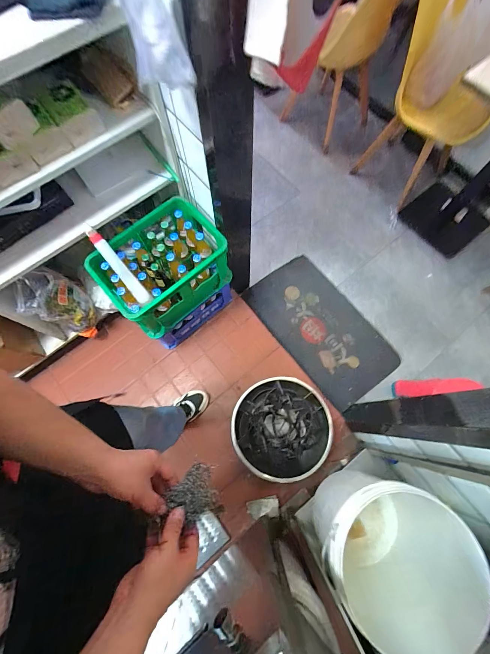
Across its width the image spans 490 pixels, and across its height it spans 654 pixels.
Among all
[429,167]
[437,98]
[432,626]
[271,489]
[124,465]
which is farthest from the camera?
[429,167]

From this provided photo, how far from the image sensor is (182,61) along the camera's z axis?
51.0 cm

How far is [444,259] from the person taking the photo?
5.377 ft

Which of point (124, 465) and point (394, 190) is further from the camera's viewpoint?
point (394, 190)

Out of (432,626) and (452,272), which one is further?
(452,272)

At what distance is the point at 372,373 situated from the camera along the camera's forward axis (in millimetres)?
1454

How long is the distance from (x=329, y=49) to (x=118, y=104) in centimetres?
120.6

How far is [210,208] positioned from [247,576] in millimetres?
1366

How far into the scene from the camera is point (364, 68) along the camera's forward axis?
5.506ft

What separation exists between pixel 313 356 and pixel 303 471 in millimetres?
586

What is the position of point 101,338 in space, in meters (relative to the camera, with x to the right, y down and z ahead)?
(-0.686, 0.053, 1.359)

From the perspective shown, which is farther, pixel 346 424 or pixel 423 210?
pixel 423 210

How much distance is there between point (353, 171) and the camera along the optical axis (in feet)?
5.67

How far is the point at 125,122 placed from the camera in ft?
2.56

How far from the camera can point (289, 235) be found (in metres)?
1.69

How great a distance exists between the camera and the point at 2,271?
86.3 centimetres

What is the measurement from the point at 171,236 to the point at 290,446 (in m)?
0.90

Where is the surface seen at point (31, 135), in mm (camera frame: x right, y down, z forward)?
(-481, -432, 639)

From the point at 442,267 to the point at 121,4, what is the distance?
1.78 metres

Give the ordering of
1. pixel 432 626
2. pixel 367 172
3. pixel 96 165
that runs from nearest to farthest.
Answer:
1. pixel 432 626
2. pixel 96 165
3. pixel 367 172

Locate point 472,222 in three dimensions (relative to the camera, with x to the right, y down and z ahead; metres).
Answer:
(1.322, -0.606, 1.644)

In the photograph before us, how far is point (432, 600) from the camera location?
75.1 cm

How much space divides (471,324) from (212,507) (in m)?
1.66
